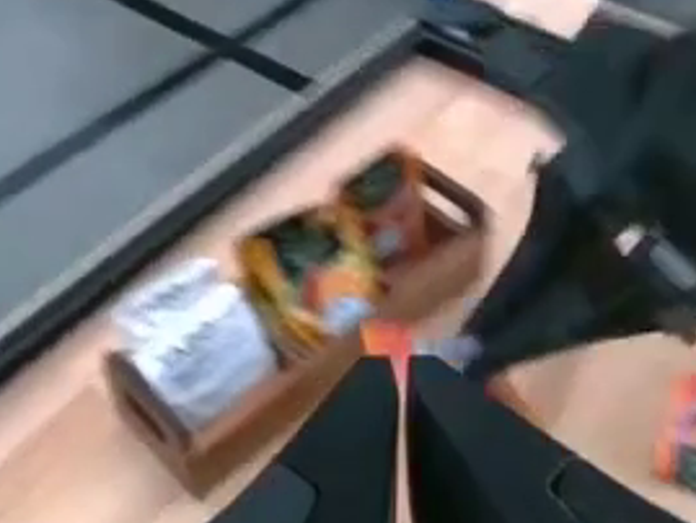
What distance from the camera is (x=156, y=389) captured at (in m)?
0.433

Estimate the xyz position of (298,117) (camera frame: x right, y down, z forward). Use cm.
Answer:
(-3.9, -11.3, 65.6)

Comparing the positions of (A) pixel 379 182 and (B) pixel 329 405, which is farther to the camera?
(A) pixel 379 182

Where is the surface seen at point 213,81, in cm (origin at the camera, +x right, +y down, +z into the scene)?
(-34.9, -46.5, 215.2)

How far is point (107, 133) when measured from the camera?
1.993m

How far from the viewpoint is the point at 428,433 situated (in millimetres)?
87

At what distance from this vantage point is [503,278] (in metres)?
0.297

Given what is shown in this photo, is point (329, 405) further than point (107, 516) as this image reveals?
No

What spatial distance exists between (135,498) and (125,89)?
181.1 cm

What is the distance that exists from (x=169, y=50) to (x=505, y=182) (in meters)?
1.786

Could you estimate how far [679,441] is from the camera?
0.490 metres

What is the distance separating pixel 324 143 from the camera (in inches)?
26.09

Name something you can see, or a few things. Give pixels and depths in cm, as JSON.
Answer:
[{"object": "box", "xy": [296, 309], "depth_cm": 48.6}]

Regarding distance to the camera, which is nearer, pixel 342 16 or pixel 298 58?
pixel 298 58

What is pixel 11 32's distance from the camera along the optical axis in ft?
7.487

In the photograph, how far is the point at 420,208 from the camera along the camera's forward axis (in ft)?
1.832

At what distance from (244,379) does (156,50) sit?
193.5cm

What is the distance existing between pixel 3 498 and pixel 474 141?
42.6cm
